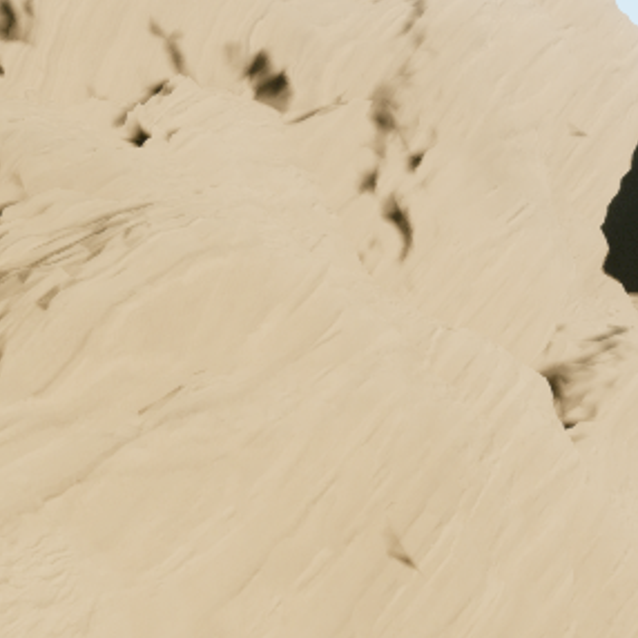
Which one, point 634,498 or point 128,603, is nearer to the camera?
point 128,603

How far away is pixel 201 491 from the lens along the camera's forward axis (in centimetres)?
1857

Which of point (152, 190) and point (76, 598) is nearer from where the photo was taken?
point (76, 598)

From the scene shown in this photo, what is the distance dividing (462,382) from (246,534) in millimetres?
11908

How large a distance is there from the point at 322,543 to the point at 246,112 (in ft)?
65.5

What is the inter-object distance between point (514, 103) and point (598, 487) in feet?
65.2

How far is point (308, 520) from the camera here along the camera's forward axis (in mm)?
21547

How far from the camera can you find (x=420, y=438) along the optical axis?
2415 cm

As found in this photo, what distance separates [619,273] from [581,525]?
24663 millimetres

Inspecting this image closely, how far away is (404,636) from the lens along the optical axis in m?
22.7

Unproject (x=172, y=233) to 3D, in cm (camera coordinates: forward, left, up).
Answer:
(1916, 395, 232)

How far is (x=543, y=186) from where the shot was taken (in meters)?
38.6

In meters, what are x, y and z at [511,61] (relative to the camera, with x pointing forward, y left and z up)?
(38.96, -10.44, 14.00)

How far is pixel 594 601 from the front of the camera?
2899 cm

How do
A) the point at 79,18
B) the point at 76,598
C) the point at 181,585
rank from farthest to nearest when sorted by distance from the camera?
the point at 79,18 → the point at 181,585 → the point at 76,598

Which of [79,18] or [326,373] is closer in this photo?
[326,373]

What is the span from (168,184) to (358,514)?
539 inches

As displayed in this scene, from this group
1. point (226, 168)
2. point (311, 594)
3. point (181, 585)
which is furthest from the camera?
point (226, 168)

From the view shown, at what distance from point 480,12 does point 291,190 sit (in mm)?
13714

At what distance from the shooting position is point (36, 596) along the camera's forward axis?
46.0ft

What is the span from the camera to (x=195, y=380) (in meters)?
20.0

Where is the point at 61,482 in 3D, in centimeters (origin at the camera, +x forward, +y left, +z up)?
(1611, 587, -372)

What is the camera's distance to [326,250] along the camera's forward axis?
29.4 m
